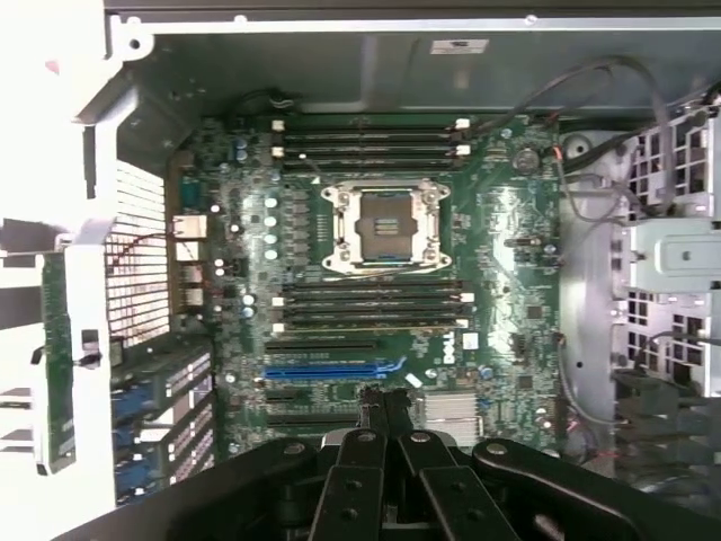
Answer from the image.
1. Which is closest to the camera between point (644, 502) and the motherboard near (506, 225)?
point (644, 502)
2. Give the 3D distance separating the motherboard near (506, 225) and point (500, 255). Answer in centimetres.
2.4
3. Say whether point (500, 255) sits closer to the lens than point (460, 36) does. (Y/N)
N.
4. quick check: point (497, 408) or point (162, 392) closer to cam?
point (162, 392)
5. From the camera, how far is point (660, 187) (centimetres)?
33.3
6. Estimate depth: point (676, 266). Answer in centimetres.
28.5
